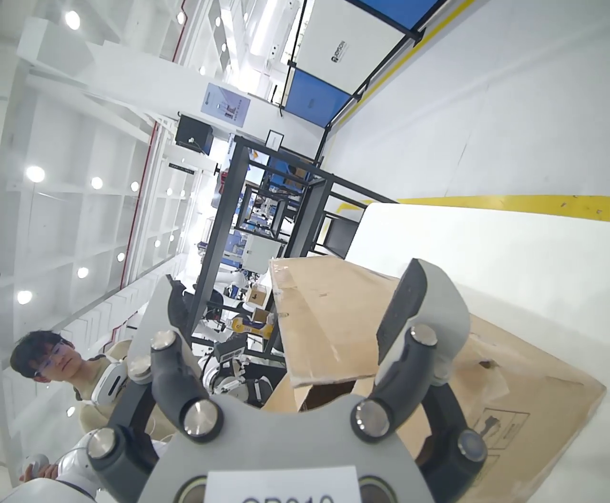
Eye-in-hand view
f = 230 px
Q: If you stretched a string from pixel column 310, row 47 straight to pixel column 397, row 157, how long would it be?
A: 2082 mm
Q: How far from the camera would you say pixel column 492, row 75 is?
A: 1176 mm
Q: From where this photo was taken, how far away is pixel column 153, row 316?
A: 89 mm
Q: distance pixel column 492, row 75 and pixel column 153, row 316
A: 1870 mm
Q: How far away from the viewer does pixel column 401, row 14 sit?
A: 1921 mm
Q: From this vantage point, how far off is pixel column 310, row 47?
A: 2753 mm
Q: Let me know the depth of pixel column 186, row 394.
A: 64 mm
